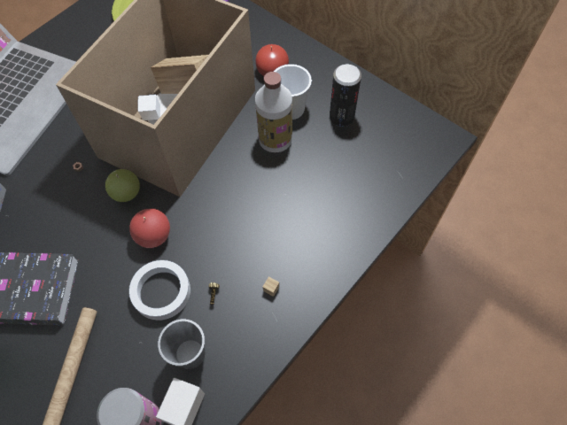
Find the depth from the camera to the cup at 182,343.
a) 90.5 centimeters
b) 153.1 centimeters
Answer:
a
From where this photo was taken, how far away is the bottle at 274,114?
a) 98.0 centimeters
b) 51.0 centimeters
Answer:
a
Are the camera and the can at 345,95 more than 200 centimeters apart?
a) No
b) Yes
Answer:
a
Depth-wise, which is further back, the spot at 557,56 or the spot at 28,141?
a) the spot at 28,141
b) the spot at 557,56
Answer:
b
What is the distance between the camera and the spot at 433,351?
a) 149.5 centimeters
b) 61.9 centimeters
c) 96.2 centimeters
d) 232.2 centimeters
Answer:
a
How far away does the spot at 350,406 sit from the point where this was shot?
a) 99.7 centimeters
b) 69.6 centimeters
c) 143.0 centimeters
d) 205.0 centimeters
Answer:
c
